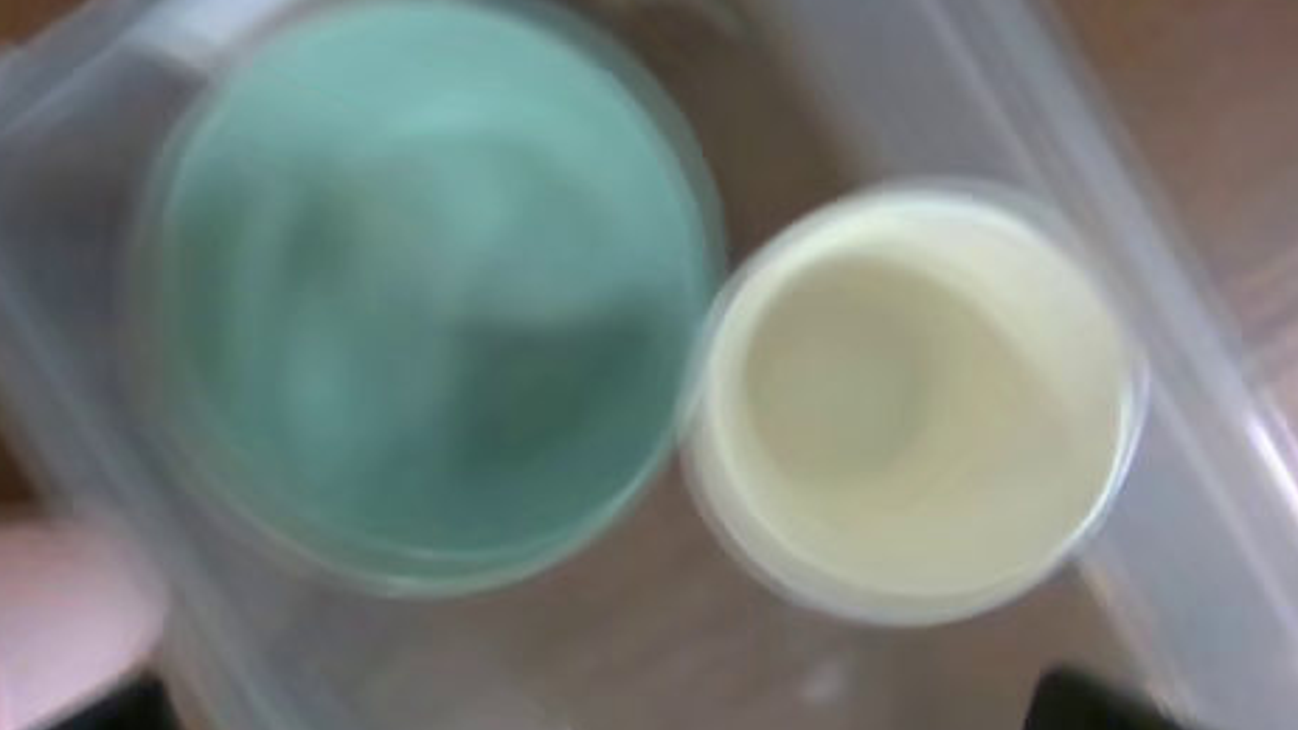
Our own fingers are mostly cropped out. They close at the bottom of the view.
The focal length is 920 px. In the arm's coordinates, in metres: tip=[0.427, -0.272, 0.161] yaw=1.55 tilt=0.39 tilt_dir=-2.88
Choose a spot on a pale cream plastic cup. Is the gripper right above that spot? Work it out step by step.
Pale cream plastic cup: pixel (914, 405)
Where the gripper would land: (678, 467)
Offset right in the picture ≈ 0.065 m
Offset up in the picture ≈ 0.019 m
Picture right, in the arm's axes = (cos(yaw), sin(yaw)) = (cos(1.55), sin(1.55)) = (0.021, 1.000)
Picture up, in the arm's axes = (-sin(yaw), cos(yaw)) = (-1.000, 0.021)
Move = offset right × picture right + offset up × picture up = 0.065 × (0.021, 1.000) + 0.019 × (-1.000, 0.021) = (-0.018, 0.065) m
Goal = tip + move = (0.427, -0.272) + (-0.018, 0.065) = (0.409, -0.207) m
Distance to move = √((-0.018)² + 0.065²) = 0.067 m
Lined up (within 0.02 m)? 0.067 ≥ 0.02, so no
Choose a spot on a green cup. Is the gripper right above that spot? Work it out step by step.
Green cup: pixel (428, 254)
Where the gripper would land: (678, 467)
Offset right in the picture ≈ -0.064 m
Offset up in the picture ≈ 0.059 m
Picture right, in the arm's axes = (cos(yaw), sin(yaw)) = (cos(1.55), sin(1.55)) = (0.021, 1.000)
Picture up, in the arm's axes = (-sin(yaw), cos(yaw)) = (-1.000, 0.021)
Move = offset right × picture right + offset up × picture up = -0.064 × (0.021, 1.000) + 0.059 × (-1.000, 0.021) = (-0.060, -0.063) m
Goal = tip + move = (0.427, -0.272) + (-0.060, -0.063) = (0.367, -0.335) m
Distance to move = √((-0.060)² + (-0.063)²) = 0.087 m
Lined up (within 0.02 m)? 0.087 ≥ 0.02, so no
